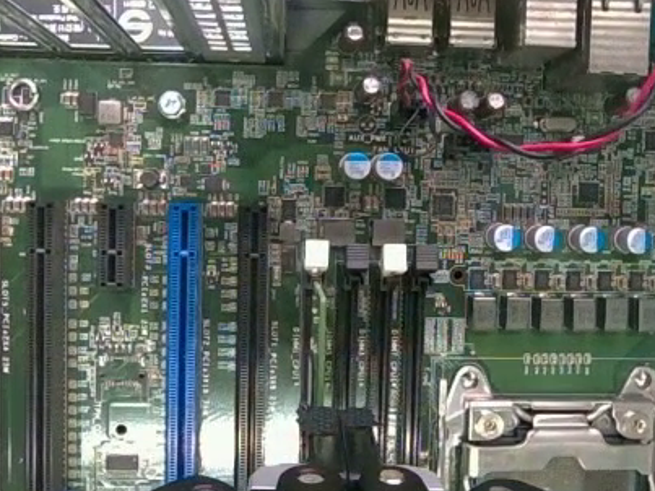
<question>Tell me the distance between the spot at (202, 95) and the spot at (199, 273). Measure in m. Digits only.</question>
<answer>0.055</answer>
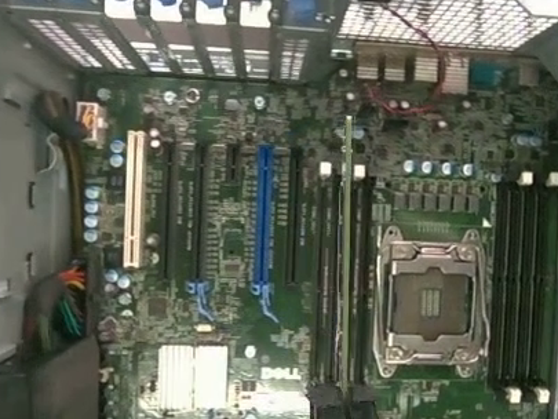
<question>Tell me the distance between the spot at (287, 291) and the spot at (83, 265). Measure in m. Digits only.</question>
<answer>0.128</answer>
